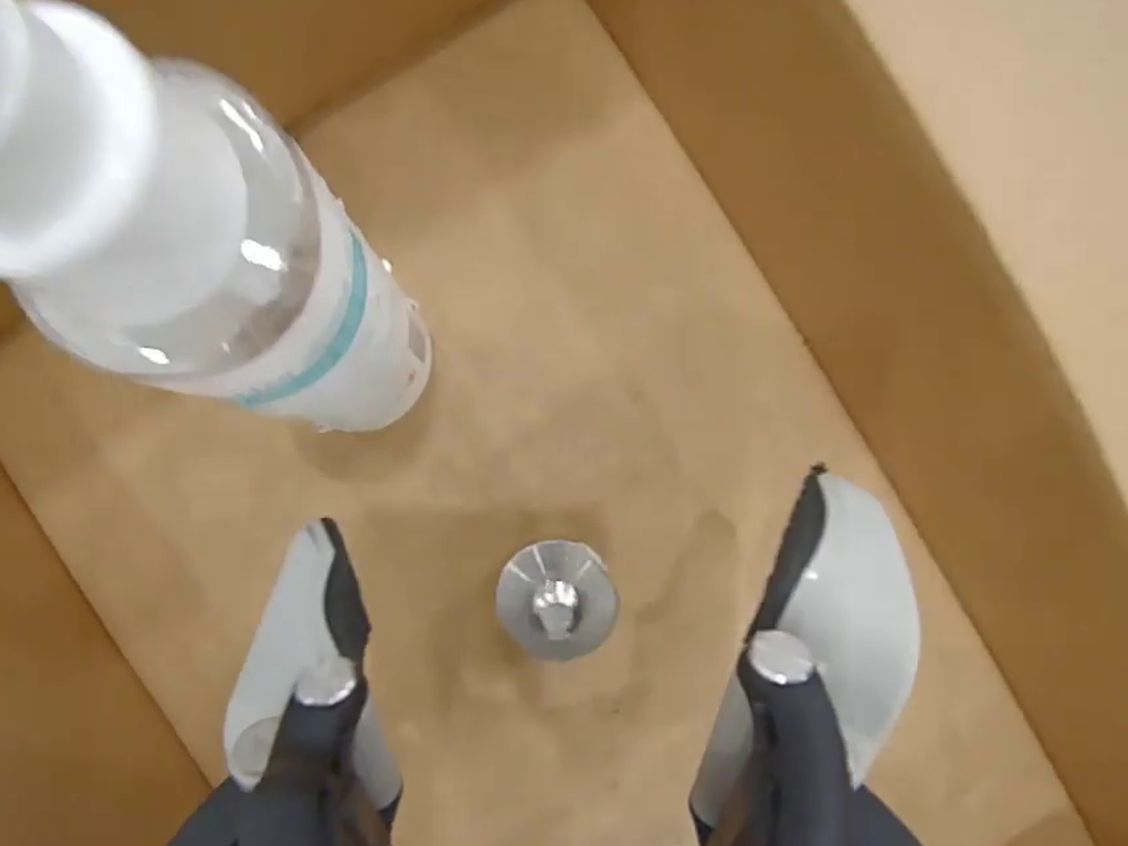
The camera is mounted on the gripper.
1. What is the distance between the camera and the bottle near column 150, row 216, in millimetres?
Roughly 61 mm.
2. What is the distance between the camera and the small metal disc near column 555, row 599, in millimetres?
Roughly 124 mm.
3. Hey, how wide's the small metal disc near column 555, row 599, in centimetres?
I'd estimate 2.3 cm.
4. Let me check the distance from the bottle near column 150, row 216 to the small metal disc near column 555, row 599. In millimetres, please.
It's about 87 mm.
